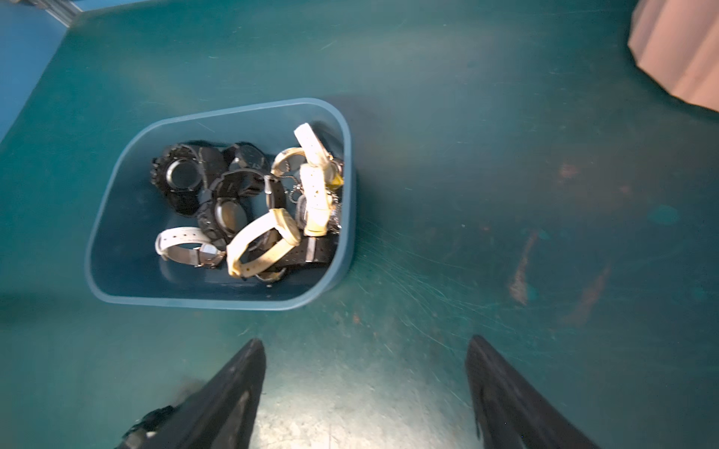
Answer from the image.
lateral correction for the white-strapped watch located at (203, 256): left
forward gap from the fingertips along the gripper's axis to the white-strapped watch located at (203, 256): 14.3 cm
Euclidean distance to the cream strap located at (278, 220) from fingertips: 14.0 cm
